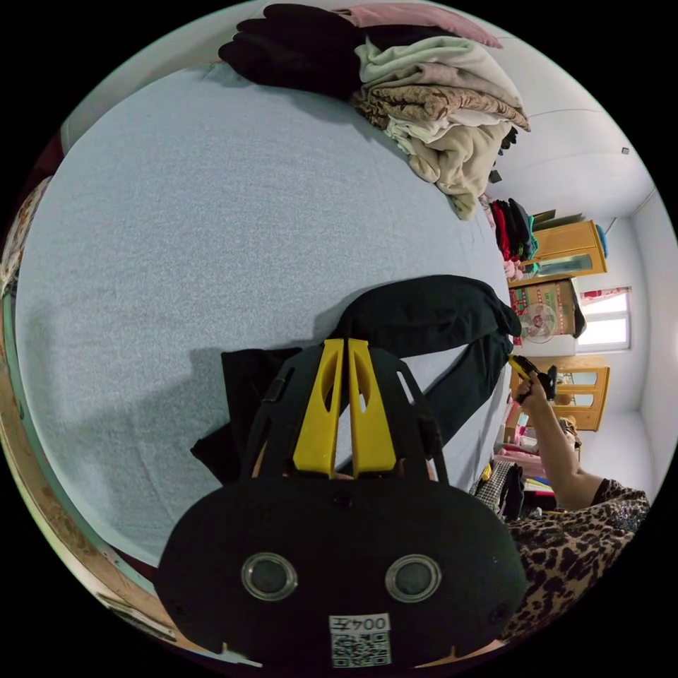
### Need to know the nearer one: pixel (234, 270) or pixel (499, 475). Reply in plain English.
Should be pixel (234, 270).

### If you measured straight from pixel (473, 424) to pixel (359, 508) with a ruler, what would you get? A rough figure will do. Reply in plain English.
Estimated: 615 millimeters.

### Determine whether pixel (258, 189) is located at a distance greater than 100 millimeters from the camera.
Yes.

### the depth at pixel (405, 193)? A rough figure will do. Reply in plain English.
Depth: 356 millimeters.

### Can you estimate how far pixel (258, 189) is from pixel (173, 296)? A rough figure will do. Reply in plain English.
Close to 162 millimeters.

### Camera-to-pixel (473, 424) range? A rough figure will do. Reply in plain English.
Depth: 485 millimeters.

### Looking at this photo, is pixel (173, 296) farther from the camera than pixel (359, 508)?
Yes.

